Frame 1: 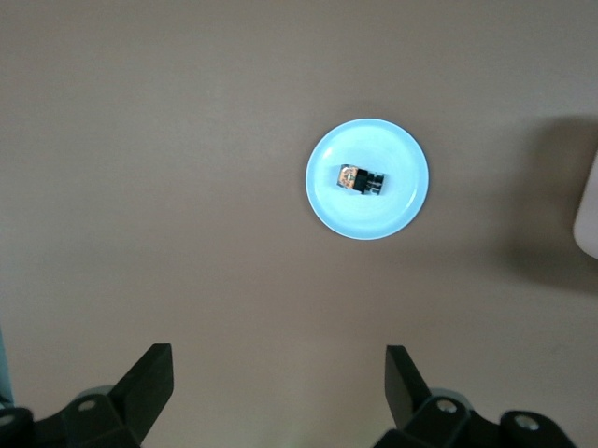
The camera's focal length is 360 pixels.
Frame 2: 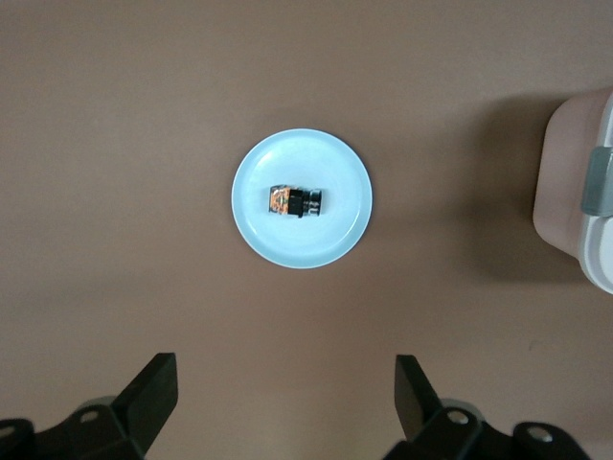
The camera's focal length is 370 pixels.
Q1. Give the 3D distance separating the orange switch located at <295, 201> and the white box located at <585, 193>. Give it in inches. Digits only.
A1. 12.2

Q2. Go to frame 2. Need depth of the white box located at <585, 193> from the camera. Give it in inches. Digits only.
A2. 14.1

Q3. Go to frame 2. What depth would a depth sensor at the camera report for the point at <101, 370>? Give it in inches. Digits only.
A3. 22.7

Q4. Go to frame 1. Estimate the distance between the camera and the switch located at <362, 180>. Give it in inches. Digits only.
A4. 21.3

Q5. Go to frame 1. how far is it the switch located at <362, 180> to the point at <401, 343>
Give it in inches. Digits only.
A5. 11.5

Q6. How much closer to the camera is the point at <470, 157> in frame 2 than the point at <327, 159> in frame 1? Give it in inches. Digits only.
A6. 3.0

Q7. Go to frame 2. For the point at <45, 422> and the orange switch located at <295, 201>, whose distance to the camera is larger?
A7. point at <45, 422>

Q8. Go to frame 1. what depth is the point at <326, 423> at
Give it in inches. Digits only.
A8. 26.3

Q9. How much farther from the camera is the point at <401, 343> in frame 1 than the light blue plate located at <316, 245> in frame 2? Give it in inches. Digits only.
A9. 3.9

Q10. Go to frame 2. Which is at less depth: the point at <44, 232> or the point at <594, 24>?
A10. point at <594, 24>

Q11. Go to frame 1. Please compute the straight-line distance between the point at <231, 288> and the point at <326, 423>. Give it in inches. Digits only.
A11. 12.1

